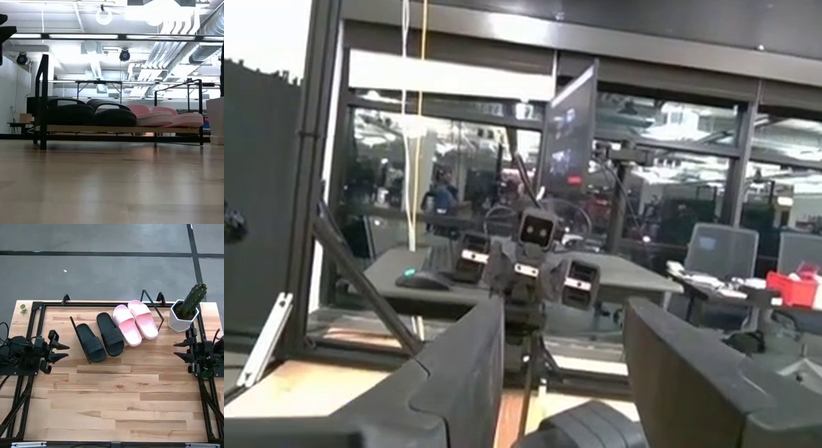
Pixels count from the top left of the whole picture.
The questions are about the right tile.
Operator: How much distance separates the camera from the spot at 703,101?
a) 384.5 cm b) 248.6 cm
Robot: a)
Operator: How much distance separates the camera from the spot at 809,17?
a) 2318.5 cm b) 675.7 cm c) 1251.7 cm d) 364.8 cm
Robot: d)
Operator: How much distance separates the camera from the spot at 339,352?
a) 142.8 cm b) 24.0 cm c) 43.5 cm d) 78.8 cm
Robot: d)
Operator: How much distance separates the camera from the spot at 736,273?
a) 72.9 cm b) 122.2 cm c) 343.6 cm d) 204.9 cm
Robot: c)
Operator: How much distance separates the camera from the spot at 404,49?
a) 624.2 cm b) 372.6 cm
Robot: b)
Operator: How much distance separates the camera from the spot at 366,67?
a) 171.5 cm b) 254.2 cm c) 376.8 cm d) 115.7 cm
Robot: c)
